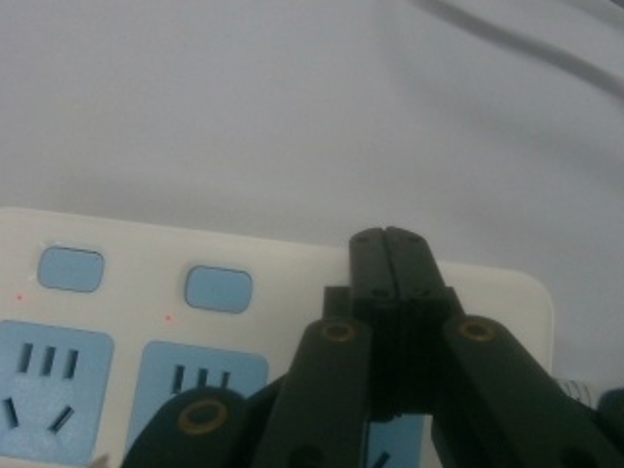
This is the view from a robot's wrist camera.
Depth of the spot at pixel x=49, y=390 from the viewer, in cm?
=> 11.8
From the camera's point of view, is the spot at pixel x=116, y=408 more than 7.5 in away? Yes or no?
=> no
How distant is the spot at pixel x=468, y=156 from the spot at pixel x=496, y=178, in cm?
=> 1.2
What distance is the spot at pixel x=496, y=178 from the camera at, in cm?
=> 14.5
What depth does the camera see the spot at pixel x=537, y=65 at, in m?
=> 0.149
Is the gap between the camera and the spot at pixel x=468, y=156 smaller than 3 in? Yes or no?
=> no
